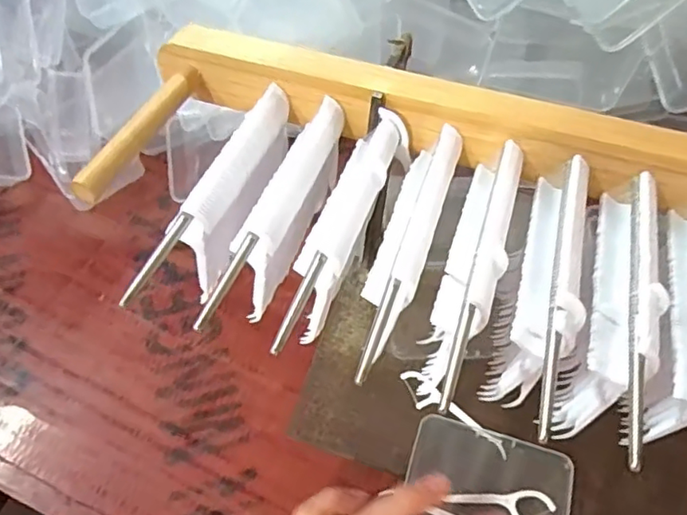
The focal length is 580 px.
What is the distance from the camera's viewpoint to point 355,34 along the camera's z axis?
34.5cm

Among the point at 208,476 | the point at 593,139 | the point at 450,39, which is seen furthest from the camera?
the point at 450,39

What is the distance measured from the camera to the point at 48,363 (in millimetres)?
368

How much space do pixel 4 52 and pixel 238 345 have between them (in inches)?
9.76

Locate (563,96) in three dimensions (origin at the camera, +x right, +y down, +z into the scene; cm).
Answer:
(14.5, -10.7, 38.5)

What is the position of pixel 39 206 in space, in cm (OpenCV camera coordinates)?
(-22.0, -3.7, 42.2)

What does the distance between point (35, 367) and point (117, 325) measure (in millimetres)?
55

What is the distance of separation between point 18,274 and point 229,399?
0.574ft

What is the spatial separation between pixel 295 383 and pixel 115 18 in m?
0.273

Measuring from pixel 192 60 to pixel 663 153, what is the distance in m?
0.217

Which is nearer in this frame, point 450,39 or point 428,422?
point 428,422

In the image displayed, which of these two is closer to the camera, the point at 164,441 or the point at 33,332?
the point at 164,441

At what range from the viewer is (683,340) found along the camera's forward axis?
21.2cm

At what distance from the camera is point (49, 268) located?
399 mm

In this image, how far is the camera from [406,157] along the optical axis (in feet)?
0.905

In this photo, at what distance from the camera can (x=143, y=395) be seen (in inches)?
13.97

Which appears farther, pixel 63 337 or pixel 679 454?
pixel 63 337

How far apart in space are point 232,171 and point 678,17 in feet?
0.949

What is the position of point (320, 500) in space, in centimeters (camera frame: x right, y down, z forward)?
(-1.1, 12.3, 29.4)

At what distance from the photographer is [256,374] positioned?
0.363 m

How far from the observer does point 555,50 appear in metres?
0.409

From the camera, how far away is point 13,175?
0.434m

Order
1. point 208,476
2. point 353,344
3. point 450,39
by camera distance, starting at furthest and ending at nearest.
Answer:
1. point 450,39
2. point 353,344
3. point 208,476
